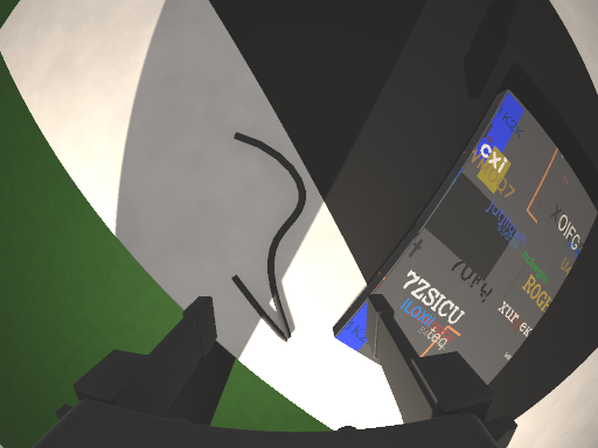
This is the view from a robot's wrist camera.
Which is farther out, point [254, 319] or point [62, 279]? point [62, 279]
Work out how far the book at pixel [484, 247] is from the camera's viewpoint. ~185 mm
What distance separates point [53, 370] from the camera? ~1142 mm
How far is point [9, 184] from me, looking through this camera? ~1011 mm
What's the camera depth reading for point [227, 315]? ~211 mm
